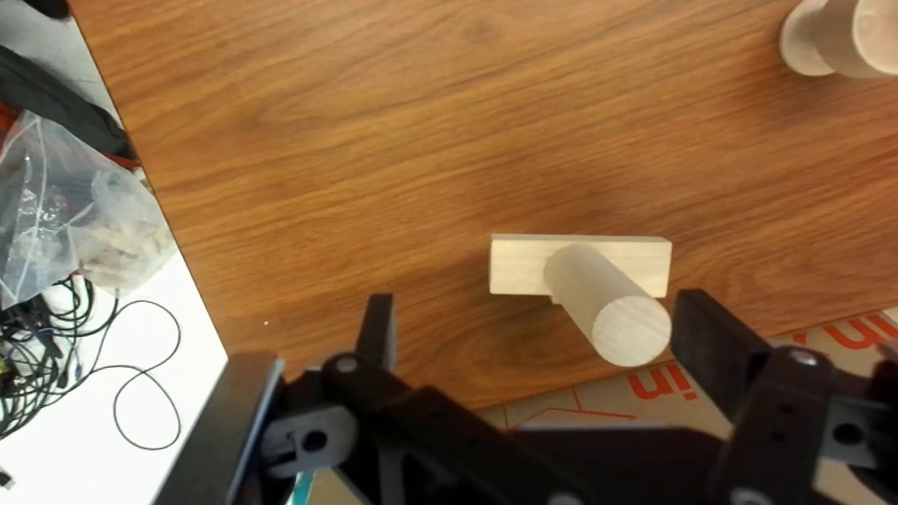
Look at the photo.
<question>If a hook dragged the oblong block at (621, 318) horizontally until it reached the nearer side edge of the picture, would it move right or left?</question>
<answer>right</answer>
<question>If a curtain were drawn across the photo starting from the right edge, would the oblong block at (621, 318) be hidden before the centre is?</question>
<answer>yes</answer>
